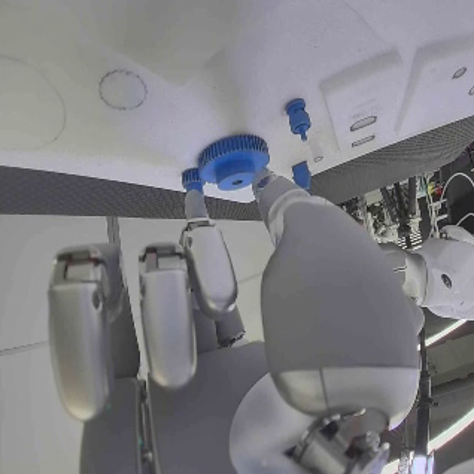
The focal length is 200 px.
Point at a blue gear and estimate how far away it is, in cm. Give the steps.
Pixel: (228, 163)
Edge pixels: (200, 171), (268, 154)
Span in the image = √((268 - 200)² + (171 - 154)²) = 70 px
Physical span ≈ 5.6 cm
Distance from the camera = focal length · physical span / span in the image = 200 · 5.6 / 70 = 16.0 cm
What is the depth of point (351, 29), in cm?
7.1
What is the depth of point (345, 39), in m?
0.077
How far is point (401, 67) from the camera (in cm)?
9.2
